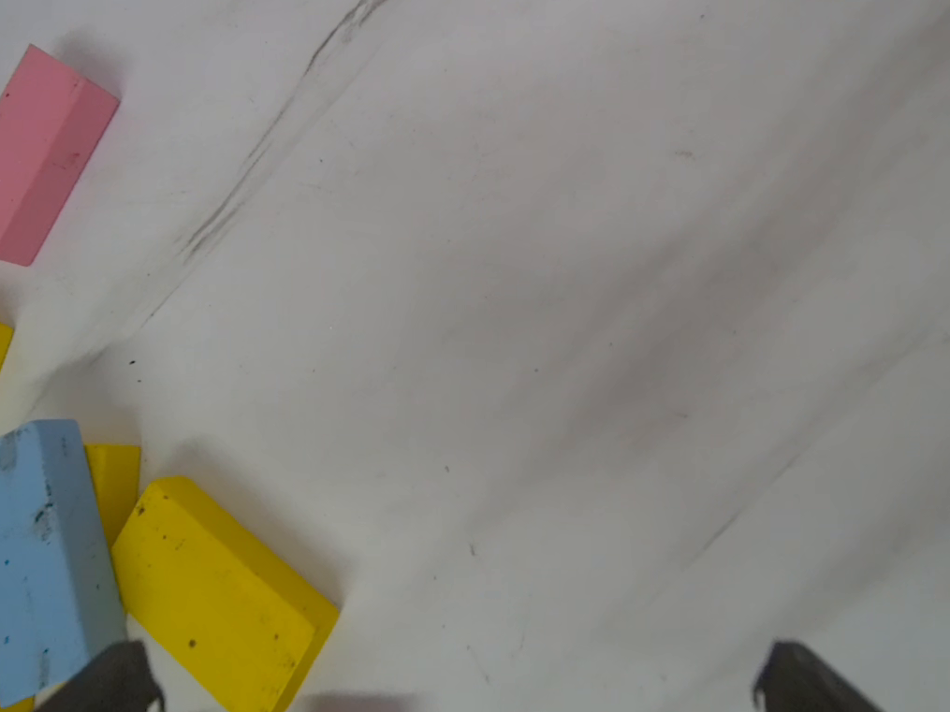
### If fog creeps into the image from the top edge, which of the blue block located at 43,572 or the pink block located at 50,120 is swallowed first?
The pink block

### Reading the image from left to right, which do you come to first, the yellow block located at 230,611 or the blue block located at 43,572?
The blue block

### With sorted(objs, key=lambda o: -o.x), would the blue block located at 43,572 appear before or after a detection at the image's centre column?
After

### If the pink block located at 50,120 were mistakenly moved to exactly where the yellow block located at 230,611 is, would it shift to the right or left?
Right

